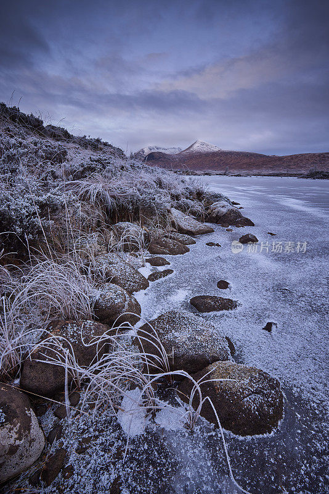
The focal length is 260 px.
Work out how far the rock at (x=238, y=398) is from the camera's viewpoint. 1.21 m
